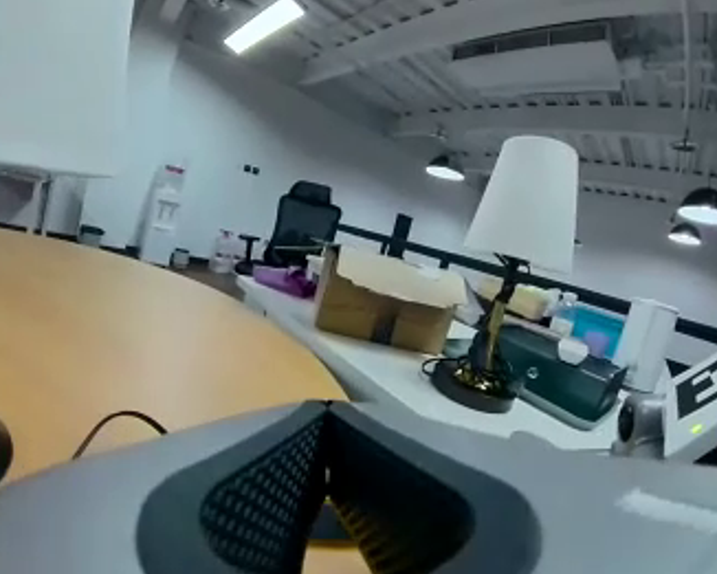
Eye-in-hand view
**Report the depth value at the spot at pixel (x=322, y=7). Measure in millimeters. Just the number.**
2484

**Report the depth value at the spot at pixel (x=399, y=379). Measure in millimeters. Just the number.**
488

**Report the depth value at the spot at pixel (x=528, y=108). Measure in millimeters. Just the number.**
3337

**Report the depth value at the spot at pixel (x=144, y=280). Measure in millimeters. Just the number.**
598

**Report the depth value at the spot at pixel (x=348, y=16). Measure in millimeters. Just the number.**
2563

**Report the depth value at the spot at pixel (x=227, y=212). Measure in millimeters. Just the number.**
3876

